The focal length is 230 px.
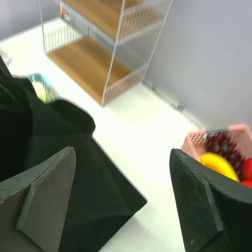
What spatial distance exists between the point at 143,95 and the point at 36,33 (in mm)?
477

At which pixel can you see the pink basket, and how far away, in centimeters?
[199,141], 68.2 centimeters

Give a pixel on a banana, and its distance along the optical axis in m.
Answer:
(219, 163), 0.617 m

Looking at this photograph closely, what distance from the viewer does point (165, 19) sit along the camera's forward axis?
2.109 ft

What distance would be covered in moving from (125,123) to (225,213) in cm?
65.1

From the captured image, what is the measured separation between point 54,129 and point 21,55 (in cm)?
65.1

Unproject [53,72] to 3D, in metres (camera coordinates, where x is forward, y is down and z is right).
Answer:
(0.777, -0.184, -0.246)

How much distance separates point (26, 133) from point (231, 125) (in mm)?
620

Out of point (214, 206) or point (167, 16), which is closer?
point (214, 206)

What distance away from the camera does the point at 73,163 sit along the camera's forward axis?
0.484ft

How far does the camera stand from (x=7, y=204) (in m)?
0.066

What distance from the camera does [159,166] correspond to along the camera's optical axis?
658 mm

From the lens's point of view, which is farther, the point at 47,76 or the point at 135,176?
the point at 47,76

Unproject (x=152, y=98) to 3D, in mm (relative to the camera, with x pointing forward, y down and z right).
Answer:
(797, -96, 94)

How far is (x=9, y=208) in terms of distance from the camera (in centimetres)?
6.6

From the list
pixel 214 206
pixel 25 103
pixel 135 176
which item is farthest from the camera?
pixel 135 176

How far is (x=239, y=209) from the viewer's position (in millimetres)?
60

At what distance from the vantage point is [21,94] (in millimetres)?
292

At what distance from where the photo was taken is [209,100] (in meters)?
0.721
